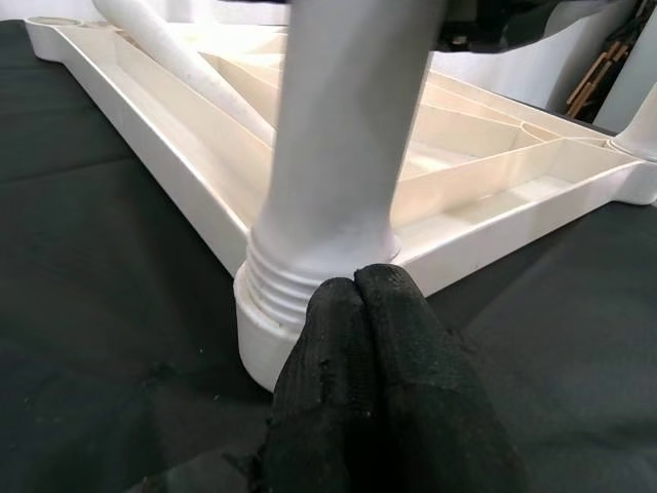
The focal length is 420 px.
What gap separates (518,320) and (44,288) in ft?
0.680

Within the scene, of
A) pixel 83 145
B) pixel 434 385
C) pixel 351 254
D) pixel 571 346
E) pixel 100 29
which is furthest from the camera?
pixel 100 29

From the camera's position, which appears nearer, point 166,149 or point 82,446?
point 82,446

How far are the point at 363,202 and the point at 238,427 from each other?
82 mm

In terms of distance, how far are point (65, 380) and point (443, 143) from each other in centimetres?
31.6

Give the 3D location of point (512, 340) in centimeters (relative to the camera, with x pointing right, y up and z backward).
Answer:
(8.1, -4.4, -18.9)

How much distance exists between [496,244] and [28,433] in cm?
20.1

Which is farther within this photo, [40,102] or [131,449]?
[40,102]

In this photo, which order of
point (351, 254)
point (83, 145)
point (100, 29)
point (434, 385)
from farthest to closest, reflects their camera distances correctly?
1. point (100, 29)
2. point (83, 145)
3. point (351, 254)
4. point (434, 385)

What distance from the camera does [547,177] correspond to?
0.344 m

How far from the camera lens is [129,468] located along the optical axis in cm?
11.5

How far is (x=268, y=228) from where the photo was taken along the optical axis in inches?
4.41

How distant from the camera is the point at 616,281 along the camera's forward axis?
9.64 inches

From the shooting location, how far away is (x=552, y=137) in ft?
1.148

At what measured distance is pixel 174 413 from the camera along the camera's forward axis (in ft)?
0.430

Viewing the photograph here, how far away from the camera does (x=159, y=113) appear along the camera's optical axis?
0.317m

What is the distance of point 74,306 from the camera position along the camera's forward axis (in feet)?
0.531

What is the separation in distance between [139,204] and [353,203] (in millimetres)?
167

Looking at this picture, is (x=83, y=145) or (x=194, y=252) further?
(x=83, y=145)

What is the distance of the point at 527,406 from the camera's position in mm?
160

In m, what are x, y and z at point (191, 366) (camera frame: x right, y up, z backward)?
(-0.049, -0.043, -0.146)

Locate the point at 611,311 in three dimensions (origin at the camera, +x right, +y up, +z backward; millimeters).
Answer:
(145, -37, -220)
